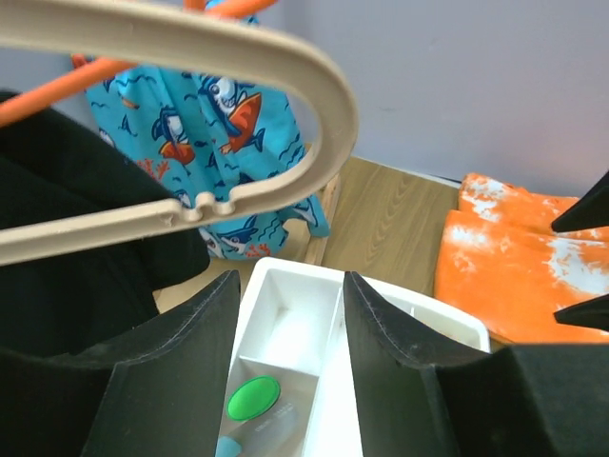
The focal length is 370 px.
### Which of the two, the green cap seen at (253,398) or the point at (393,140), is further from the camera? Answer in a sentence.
Between the green cap seen at (253,398) and the point at (393,140), the one lying at greater depth is the point at (393,140).

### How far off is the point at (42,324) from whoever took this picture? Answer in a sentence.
Relative to the camera, the point at (42,324) sits at a depth of 0.193 m.

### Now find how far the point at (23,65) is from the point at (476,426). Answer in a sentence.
The point at (476,426) and the point at (23,65) are 0.480 m apart.

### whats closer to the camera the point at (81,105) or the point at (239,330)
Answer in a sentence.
Comparing the point at (81,105) and the point at (239,330), the smaller distance from the camera belongs to the point at (239,330).

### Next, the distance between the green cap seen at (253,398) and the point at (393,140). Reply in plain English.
Straight-line distance, the green cap seen at (253,398) to the point at (393,140): 0.600 m.

